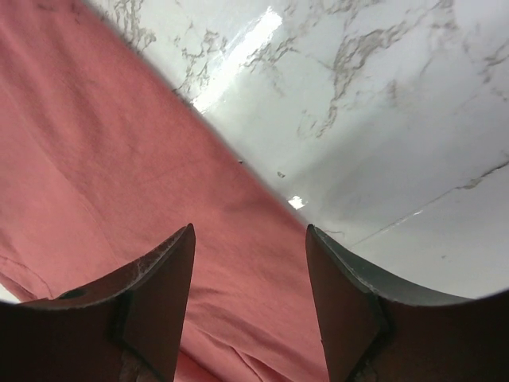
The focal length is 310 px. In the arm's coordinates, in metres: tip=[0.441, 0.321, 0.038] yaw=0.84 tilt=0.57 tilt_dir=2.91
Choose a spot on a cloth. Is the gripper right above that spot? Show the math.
Cloth: pixel (110, 165)
Spot straight below the gripper: (260, 216)
Offset right in the image ≈ -0.097 m
Offset up in the image ≈ 0.020 m
Image right, in the arm's axes = (cos(yaw), sin(yaw)) = (cos(0.84), sin(0.84)) = (0.667, 0.745)
Image up, in the arm's axes = (-sin(yaw), cos(yaw)) = (-0.745, 0.667)
Move = offset right × image right + offset up × image up = -0.097 × (0.667, 0.745) + 0.020 × (-0.745, 0.667) = (-0.080, -0.059) m
Target = tip + move = (0.441, 0.321) + (-0.080, -0.059) = (0.361, 0.262) m
Distance to move = √((-0.080)² + (-0.059)²) = 0.099 m
Lined up (within 0.02 m)? 0.099 ≥ 0.02, so no
